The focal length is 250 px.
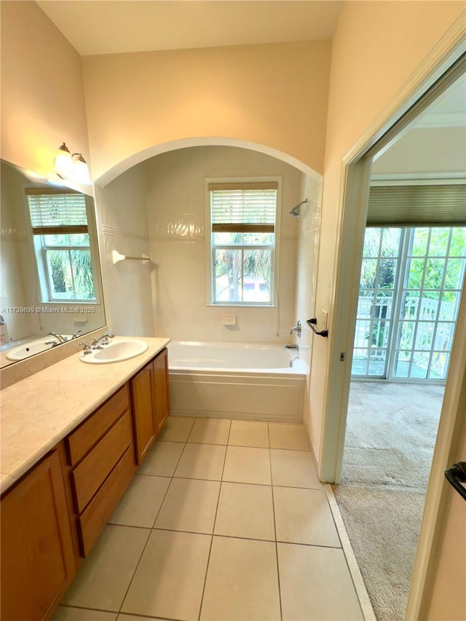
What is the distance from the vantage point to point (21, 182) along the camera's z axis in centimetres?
139

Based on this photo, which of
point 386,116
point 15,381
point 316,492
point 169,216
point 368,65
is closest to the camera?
point 386,116

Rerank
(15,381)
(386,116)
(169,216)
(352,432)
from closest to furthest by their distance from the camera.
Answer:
(386,116) < (15,381) < (352,432) < (169,216)

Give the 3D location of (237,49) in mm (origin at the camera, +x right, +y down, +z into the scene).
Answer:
(28, -1801, 1698)

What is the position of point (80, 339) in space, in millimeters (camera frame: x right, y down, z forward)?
(-1138, 217, 1839)

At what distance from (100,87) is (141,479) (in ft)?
9.41

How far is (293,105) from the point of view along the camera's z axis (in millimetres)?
1716

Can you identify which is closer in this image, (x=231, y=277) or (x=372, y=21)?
(x=372, y=21)

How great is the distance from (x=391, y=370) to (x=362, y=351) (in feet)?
1.38

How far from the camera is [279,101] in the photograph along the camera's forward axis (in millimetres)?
1723

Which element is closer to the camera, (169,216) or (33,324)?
(33,324)

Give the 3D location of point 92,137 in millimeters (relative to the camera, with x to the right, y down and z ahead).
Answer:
(-1088, -1345, 1912)

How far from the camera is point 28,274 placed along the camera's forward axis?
1.44 meters

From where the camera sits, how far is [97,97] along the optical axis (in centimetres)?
185

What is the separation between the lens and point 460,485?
607mm

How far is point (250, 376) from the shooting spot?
7.43ft

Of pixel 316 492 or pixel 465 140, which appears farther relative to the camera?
pixel 465 140

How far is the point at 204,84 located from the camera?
1750mm

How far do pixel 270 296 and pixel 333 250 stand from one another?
1704 mm

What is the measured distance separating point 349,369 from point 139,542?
1.53 metres

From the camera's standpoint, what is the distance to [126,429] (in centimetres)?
149

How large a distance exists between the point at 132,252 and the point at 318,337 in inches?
84.3

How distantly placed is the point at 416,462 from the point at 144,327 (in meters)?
2.90
